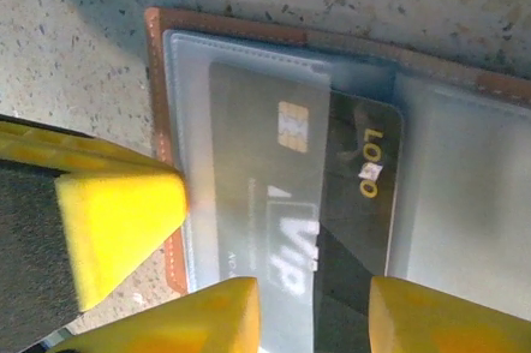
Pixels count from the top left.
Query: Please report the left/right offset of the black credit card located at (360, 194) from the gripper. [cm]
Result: right: 1.0 centimeters
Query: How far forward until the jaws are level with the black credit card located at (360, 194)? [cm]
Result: 1.6 centimeters
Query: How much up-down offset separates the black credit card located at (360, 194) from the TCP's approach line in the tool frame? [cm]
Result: up: 1.4 centimeters
